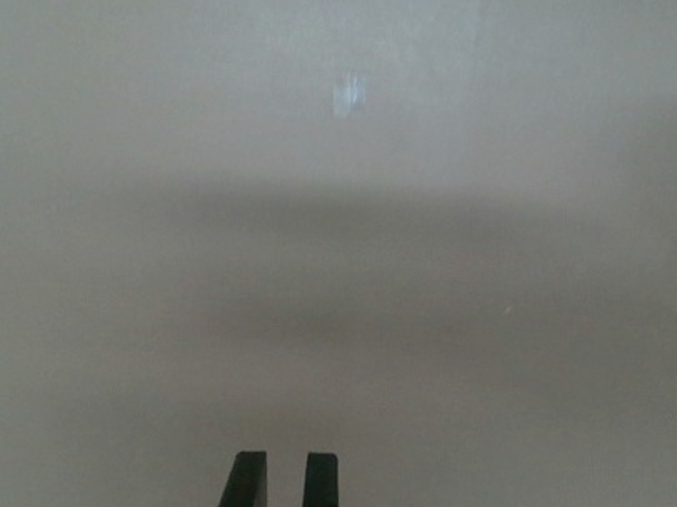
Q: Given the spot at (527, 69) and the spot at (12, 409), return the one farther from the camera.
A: spot at (12, 409)
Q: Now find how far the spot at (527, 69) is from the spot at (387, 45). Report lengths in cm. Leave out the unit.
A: 10.4
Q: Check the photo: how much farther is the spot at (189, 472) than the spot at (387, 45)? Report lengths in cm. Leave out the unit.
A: 10.6
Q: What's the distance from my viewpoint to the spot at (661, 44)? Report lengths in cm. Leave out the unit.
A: 46.6
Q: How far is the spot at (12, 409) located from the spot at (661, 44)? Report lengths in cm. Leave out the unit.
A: 61.1
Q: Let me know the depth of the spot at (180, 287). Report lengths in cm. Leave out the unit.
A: 53.4
